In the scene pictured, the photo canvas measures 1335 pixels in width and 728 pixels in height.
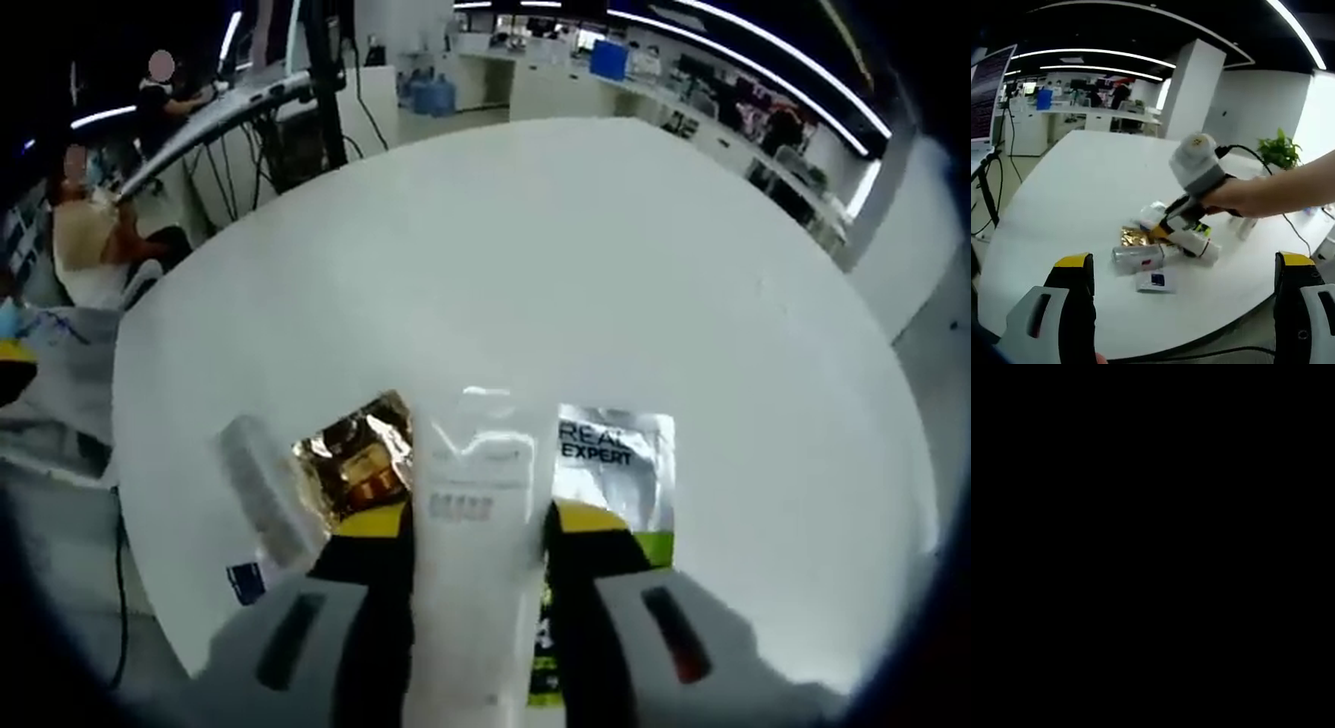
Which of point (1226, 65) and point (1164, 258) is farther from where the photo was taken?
point (1226, 65)

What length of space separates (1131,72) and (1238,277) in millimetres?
6337

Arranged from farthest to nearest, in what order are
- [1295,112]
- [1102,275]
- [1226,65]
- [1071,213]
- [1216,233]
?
[1226,65] > [1295,112] > [1216,233] > [1071,213] > [1102,275]

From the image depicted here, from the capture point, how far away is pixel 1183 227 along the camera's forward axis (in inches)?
9.50

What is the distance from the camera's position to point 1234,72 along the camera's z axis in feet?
8.694

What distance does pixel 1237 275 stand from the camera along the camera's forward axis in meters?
0.242

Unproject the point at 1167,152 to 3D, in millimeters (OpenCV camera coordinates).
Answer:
(82, -165, 900)

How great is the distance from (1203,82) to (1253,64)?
1276 millimetres

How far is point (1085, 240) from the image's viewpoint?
270 mm

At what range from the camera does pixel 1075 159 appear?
1.881ft

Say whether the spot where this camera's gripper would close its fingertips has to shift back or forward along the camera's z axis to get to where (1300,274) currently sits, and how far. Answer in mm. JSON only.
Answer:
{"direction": "back", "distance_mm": 72}

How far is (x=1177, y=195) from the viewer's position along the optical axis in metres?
0.488

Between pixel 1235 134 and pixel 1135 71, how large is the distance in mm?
4431

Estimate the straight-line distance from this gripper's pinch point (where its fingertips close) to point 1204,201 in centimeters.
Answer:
11.0

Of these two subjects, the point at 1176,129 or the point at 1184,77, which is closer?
the point at 1184,77

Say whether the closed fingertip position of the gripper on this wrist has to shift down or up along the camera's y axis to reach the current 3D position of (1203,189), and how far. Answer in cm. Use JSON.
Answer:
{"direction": "up", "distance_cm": 4.3}

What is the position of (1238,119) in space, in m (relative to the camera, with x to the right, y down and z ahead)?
(1.622, -1.257, 2.659)

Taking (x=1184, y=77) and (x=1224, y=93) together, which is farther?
(x=1224, y=93)

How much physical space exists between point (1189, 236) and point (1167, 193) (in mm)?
213

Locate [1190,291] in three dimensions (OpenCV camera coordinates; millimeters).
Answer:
(54, 177, 211)

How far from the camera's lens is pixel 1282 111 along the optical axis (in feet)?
5.859

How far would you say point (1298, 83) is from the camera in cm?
137.5

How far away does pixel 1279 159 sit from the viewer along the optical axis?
0.772 metres

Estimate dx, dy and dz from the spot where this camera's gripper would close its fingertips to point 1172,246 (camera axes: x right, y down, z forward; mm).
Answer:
(17, 73, 176)

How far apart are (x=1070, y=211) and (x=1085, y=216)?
0.132 feet

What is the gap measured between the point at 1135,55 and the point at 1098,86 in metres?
1.427

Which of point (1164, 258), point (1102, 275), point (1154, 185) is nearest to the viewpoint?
point (1102, 275)
